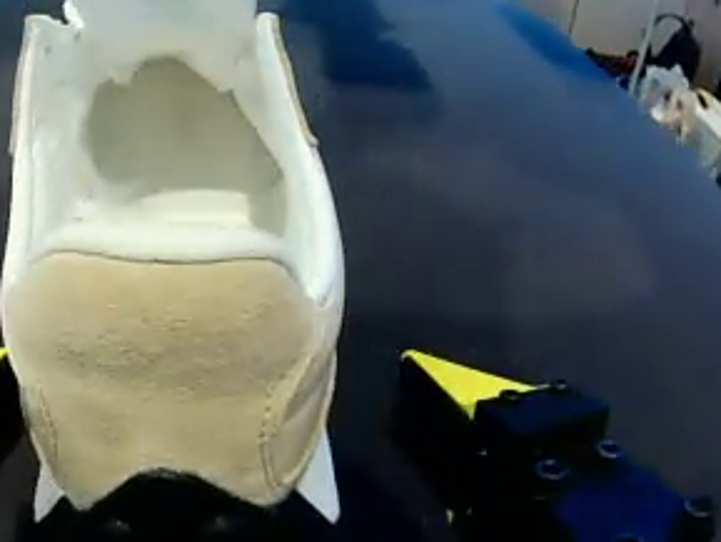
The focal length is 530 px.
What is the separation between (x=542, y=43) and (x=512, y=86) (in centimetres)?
13.8

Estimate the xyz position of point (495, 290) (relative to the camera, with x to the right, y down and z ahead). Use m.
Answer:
(0.064, 0.011, 0.246)

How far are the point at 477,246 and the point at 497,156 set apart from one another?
9.0cm

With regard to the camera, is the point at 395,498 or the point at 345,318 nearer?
the point at 395,498

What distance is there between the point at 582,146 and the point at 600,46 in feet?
8.376

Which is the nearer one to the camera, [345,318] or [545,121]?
[345,318]

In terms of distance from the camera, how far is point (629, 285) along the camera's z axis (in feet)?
0.859

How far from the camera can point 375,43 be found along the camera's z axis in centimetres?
42.9

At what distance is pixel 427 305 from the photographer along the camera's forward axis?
23.2cm

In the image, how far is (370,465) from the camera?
0.584 ft

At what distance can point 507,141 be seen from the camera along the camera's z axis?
344mm

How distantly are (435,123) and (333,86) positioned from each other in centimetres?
7.9

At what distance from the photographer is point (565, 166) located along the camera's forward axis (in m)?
0.333

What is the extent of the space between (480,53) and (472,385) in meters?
0.418

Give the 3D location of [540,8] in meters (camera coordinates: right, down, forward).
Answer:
(0.938, -1.169, 2.225)

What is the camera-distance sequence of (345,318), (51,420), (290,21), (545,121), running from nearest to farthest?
(51,420) → (345,318) → (545,121) → (290,21)

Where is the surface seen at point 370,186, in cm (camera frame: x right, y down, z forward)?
(0.6, -4.5, 28.4)

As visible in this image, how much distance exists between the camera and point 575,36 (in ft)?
7.732

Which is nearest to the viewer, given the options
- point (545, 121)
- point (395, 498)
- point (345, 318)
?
point (395, 498)

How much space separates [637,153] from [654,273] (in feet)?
0.446

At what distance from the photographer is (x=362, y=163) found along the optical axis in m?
0.299

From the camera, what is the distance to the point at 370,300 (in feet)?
0.753

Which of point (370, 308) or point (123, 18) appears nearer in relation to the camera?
point (123, 18)
